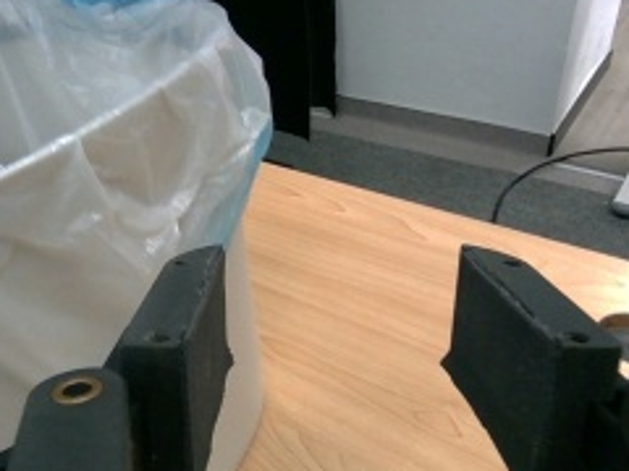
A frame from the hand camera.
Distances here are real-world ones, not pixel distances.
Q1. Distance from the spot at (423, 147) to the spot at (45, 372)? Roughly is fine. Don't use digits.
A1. one thousand eight hundred twenty-five millimetres

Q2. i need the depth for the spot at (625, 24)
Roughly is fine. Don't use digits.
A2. two thousand six hundred forty-four millimetres

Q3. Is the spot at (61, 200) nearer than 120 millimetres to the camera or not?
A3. no

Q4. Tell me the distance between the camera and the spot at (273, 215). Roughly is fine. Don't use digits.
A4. five hundred fifty-one millimetres

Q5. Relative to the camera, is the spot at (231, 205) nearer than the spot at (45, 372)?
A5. no

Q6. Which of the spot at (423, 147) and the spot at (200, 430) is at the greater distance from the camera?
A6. the spot at (423, 147)

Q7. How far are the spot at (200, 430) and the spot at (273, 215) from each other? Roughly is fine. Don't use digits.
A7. four hundred seventy-six millimetres

